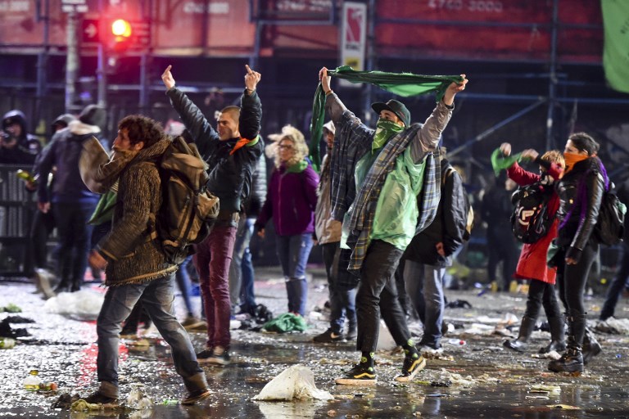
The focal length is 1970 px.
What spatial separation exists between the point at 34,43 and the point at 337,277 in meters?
24.1

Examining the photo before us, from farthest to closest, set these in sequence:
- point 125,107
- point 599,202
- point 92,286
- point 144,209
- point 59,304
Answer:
point 125,107, point 92,286, point 59,304, point 599,202, point 144,209

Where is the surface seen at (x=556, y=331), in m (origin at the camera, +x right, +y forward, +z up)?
(2.23, 18.14, -1.13)

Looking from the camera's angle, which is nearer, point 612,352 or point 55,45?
point 612,352

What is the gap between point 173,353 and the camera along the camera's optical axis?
41.1 ft

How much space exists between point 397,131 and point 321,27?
72.3ft

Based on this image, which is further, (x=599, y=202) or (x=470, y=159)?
(x=470, y=159)

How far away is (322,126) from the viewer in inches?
640

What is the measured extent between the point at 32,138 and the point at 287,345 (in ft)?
42.5

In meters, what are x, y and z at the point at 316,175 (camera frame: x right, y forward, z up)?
(0.02, 20.69, 0.36)

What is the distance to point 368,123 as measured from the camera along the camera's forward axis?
33719mm

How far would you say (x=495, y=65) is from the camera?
1468 inches

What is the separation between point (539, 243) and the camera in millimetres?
18219

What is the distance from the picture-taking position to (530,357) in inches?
695

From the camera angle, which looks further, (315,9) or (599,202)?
(315,9)

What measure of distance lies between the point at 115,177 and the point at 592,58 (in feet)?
80.2

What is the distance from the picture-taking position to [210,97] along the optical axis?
113 ft

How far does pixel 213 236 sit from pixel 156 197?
399 centimetres

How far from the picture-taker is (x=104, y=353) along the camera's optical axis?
1226cm

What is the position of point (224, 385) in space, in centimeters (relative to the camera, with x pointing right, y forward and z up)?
(-63, 1388, -124)

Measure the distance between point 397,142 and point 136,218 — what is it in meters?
3.19

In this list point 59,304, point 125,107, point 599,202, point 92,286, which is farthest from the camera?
point 125,107

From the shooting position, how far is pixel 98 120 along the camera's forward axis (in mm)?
24328
